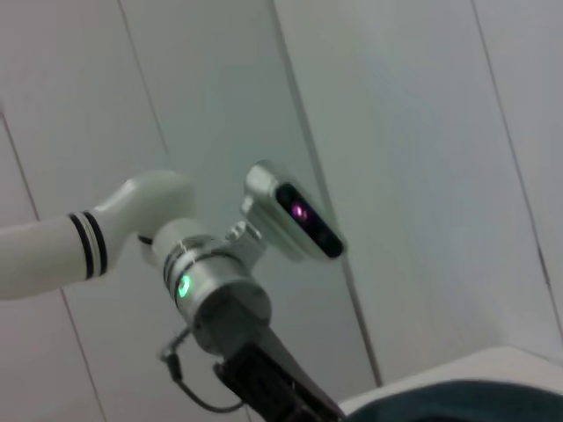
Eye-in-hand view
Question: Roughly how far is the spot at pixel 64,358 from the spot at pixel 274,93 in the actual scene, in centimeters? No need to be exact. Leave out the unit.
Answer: 86

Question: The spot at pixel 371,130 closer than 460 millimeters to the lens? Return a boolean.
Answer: False

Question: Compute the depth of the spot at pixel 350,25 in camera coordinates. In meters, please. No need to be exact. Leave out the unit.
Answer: 0.96

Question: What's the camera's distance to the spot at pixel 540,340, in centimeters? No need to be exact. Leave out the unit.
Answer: 69

